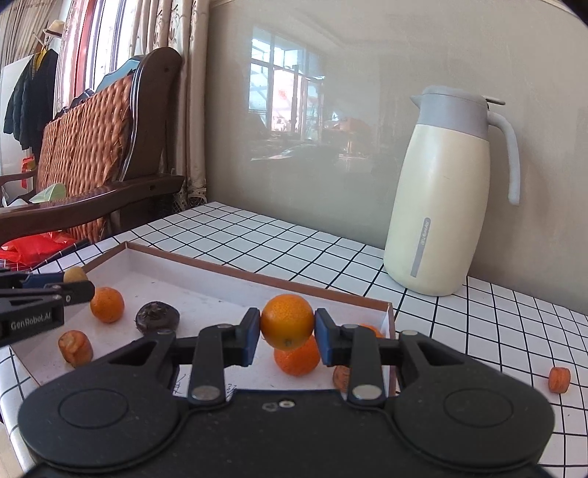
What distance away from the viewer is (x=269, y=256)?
42.0cm

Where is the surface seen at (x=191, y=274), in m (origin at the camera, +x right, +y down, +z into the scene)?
(-0.112, 0.029, 0.306)

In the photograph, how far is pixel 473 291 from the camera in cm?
34.9

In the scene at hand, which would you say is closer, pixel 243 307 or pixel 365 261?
pixel 243 307

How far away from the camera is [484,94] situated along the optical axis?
30.7 cm

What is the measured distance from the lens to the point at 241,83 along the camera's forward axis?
0.549 m

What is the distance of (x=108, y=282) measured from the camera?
11.73 inches

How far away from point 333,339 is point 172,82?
0.708 meters

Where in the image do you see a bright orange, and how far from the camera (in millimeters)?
(287, 322), 134 millimeters

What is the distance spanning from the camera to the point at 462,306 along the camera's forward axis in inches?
12.43

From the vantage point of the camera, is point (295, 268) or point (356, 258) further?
point (356, 258)

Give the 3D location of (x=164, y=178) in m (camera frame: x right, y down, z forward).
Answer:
(-0.289, -0.168, 0.585)

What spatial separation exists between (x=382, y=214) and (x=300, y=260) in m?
0.187

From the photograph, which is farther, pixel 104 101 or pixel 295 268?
pixel 104 101

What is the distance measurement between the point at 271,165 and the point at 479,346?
516 mm

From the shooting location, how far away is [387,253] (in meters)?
0.383

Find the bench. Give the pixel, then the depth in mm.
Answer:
(153, 116), 548 mm

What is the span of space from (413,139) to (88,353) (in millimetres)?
441

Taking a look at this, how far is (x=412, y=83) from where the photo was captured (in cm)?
37.0
